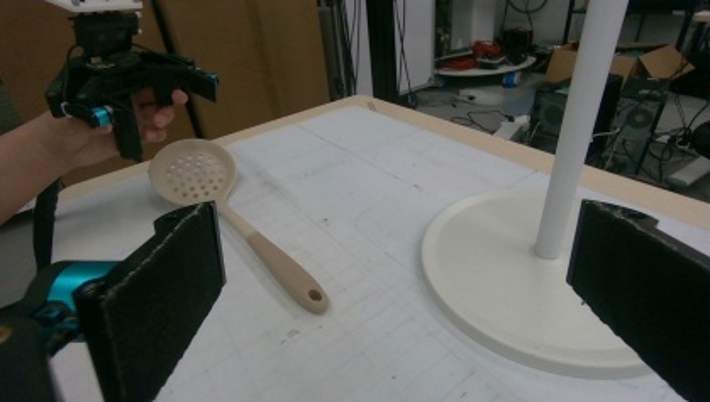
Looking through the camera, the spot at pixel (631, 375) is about 22.2 cm away.
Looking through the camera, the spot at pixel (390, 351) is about 25.6 cm away.
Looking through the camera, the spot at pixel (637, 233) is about 7.1 cm away.
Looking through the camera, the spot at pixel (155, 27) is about 143.5 cm away.
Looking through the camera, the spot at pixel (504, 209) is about 36.4 cm away.
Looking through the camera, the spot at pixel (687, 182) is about 158.6 cm away.
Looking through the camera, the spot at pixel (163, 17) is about 143.7 cm away.
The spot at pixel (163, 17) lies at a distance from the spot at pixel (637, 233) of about 174.6 cm.
